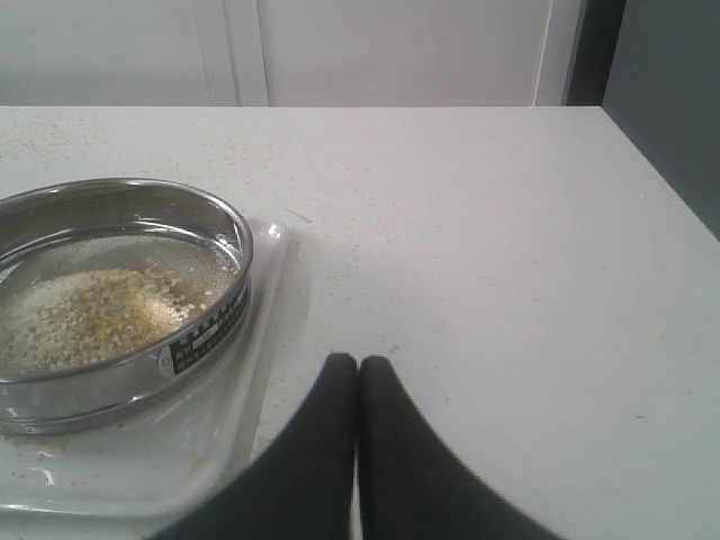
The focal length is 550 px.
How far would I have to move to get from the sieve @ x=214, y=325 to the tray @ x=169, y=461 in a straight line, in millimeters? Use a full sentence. In the real scene, the sieve @ x=214, y=325 and the tray @ x=169, y=461 are separated by 79 millimeters, point to point.
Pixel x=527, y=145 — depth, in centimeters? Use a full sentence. The distance between the lens and pixel x=527, y=145 is 62 centimeters.
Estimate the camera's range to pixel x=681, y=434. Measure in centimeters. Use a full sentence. The distance between the lens and pixel x=681, y=434 is 31 centimeters.
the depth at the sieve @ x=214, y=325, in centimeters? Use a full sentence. The sieve @ x=214, y=325 has a depth from the camera of 34 centimeters.
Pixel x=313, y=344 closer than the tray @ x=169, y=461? no
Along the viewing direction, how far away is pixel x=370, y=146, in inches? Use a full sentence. Pixel x=370, y=146 sits 25 inches from the camera.
